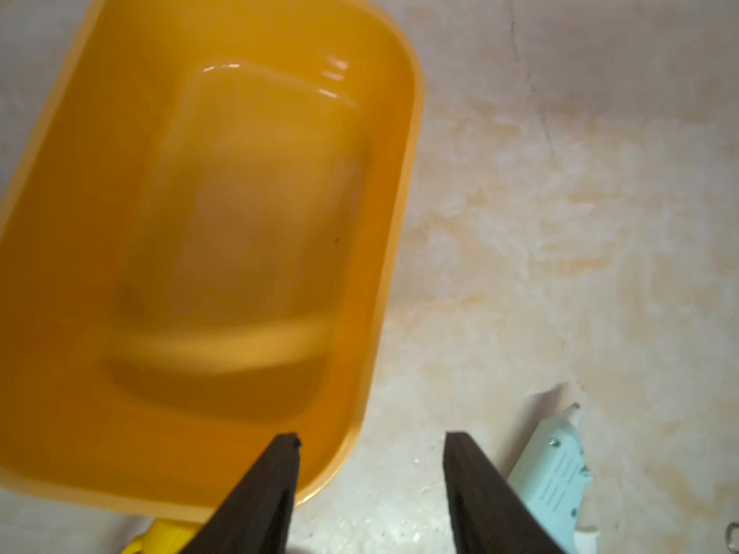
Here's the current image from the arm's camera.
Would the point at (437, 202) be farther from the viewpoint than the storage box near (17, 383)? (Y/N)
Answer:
Y.
